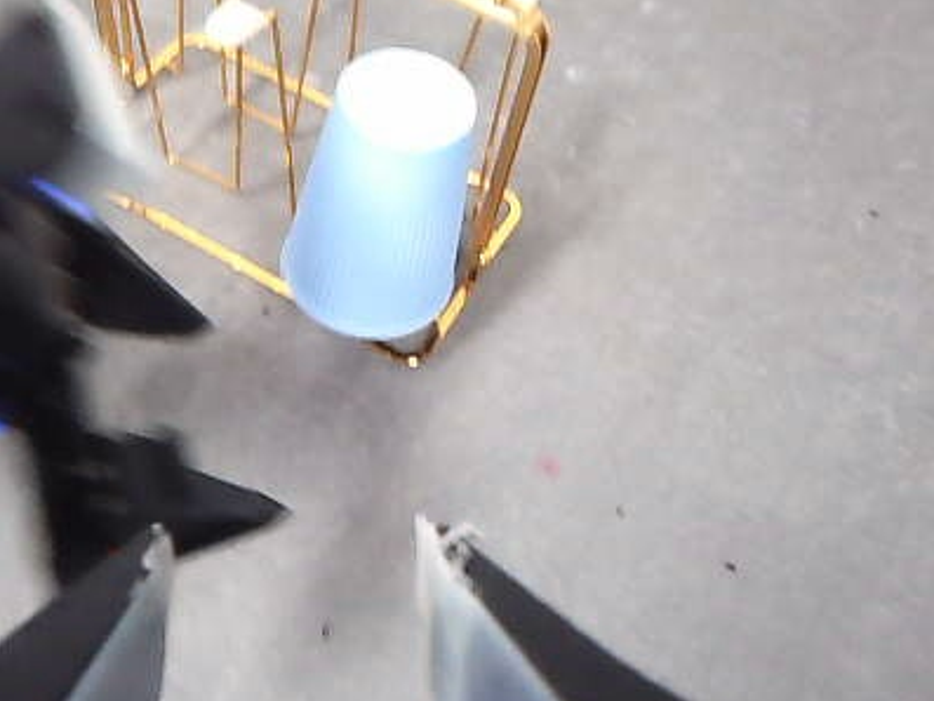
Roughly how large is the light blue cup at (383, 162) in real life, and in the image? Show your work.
Real span ≈ 12.7 cm
Endpoints: (358, 337), (400, 48)
Span in the image = √((400 − 358)² + (337 − 48)²) = 292 px
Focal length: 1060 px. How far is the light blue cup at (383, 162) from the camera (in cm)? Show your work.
Depth = focal length × real span / span in the image = 1060 × 12.7 / 292 = 46.1 cm
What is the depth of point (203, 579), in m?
0.455
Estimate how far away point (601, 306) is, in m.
0.543
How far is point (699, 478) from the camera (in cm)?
49.4
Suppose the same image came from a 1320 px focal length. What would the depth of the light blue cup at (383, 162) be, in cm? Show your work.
Depth = focal length × real span / span in the image = 1320 × 12.7 / 292 = 57.4 cm
